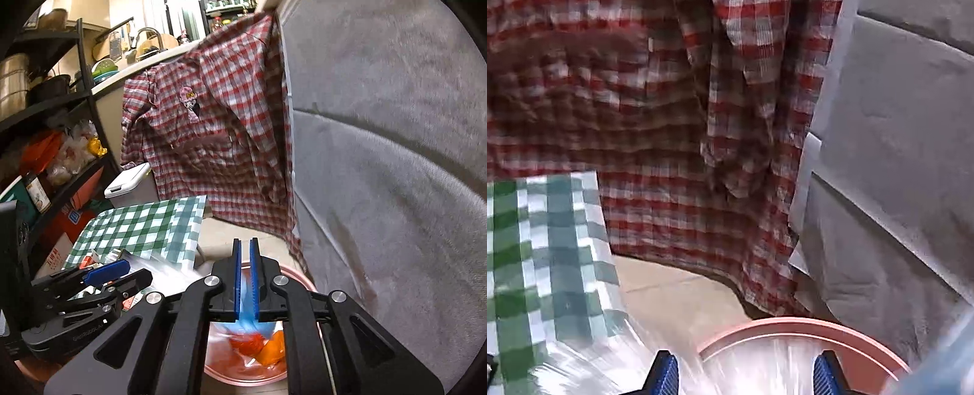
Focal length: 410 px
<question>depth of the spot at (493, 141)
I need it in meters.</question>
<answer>0.691 metres</answer>
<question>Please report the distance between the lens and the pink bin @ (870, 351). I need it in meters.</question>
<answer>0.346 metres</answer>
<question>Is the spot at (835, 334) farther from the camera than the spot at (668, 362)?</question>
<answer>yes</answer>
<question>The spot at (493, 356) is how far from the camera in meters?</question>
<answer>0.240 metres</answer>
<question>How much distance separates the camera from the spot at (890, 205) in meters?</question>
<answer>0.380 metres</answer>
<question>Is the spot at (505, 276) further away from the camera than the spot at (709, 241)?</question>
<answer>no</answer>
